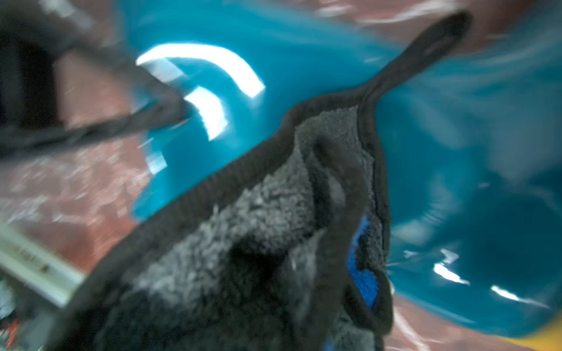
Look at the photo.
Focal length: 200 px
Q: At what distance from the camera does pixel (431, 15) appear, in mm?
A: 137 mm
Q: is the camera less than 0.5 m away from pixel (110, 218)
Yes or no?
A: yes
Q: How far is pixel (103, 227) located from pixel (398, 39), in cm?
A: 31 cm
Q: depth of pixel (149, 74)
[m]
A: 0.10 m
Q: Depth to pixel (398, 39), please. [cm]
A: 14 cm
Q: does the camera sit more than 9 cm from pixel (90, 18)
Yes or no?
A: yes
